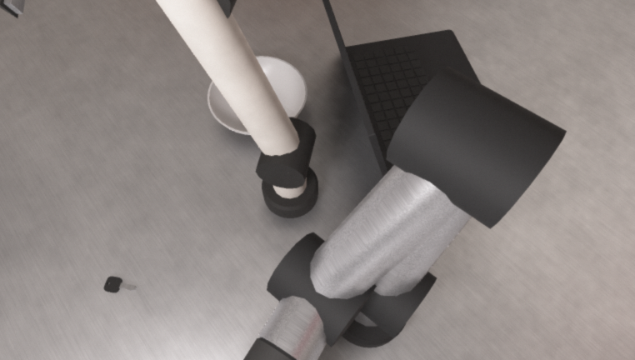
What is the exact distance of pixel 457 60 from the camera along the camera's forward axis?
738mm

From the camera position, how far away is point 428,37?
2.510 feet

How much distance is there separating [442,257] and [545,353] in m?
0.164

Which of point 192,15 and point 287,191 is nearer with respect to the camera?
point 192,15

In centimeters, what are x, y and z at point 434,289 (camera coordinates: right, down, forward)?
(15.6, 14.6, 55.9)

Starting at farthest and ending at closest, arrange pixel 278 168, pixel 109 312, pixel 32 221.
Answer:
1. pixel 32 221
2. pixel 109 312
3. pixel 278 168

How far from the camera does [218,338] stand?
525 millimetres

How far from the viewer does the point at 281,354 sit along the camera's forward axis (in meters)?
0.352

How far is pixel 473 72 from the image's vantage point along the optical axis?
0.726 meters

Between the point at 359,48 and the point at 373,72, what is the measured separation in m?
0.060

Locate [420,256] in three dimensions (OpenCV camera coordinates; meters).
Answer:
(0.082, 0.061, 0.334)

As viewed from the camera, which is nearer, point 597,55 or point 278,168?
point 278,168

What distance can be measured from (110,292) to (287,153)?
30.9cm

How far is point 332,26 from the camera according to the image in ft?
1.711

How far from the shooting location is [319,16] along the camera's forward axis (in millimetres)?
807

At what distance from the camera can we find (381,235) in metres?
0.311

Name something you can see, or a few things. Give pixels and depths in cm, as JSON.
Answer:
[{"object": "key", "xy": [117, 285], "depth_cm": 55.2}]

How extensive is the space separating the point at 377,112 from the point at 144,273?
1.403ft
